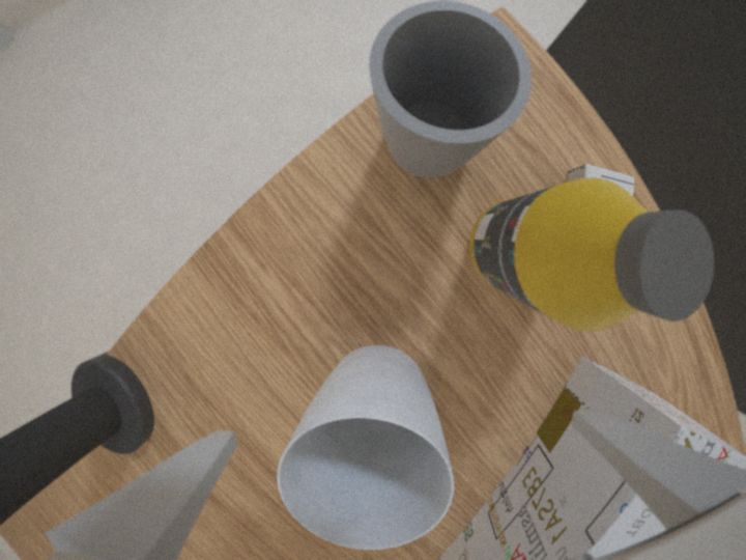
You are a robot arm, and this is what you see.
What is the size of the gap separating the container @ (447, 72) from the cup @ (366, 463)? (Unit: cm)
approximately 10 centimetres

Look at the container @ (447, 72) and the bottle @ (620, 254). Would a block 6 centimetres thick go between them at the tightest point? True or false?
false

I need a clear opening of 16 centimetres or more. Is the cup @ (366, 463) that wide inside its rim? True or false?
false

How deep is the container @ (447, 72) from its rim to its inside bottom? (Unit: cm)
approximately 10 centimetres

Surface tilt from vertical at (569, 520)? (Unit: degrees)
approximately 0°

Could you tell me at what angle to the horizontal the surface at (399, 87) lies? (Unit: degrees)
approximately 88°

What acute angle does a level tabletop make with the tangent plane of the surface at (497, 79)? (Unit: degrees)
approximately 89°

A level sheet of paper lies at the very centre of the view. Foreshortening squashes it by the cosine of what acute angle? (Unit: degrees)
approximately 8°

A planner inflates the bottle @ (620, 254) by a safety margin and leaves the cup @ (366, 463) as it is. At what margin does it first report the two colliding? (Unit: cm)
approximately 7 centimetres

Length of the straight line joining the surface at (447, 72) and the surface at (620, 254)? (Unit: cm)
approximately 14 centimetres

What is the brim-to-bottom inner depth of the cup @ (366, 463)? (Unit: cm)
approximately 11 centimetres

